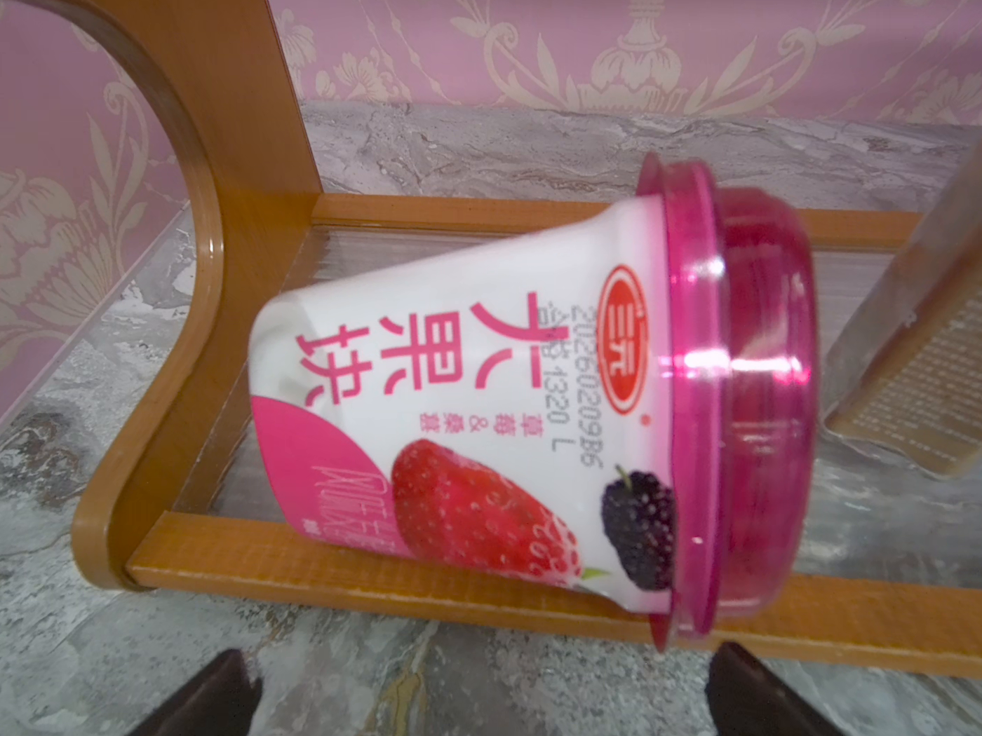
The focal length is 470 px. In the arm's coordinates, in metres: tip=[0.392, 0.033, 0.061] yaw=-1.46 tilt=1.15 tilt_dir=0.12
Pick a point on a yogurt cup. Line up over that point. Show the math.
Yogurt cup: at (470, 423)
Going straight down, the gripper lands at: (484, 707)
Gap right in the image ~ -0.002 m
Gap up in the image ~ 0.034 m
Image right, in the arm's axes = (cos(yaw), sin(yaw)) = (cos(-1.46), sin(-1.46)) = (0.111, -0.994)
Image up, in the arm's axes = (-sin(yaw), cos(yaw)) = (0.994, 0.111)
Move = gap right * image right + gap up * image up = -0.002 * (0.111, -0.994) + 0.034 * (0.994, 0.111) = (0.034, 0.006) m
New position = tip + move = (0.392, 0.033) + (0.034, 0.006) = (0.426, 0.039) m
Length of the move = sqrt(0.034**2 + 0.006**2) = 0.035 m
Lined up before the move (within 0.02 m)? 0.035 >= 0.02, so no
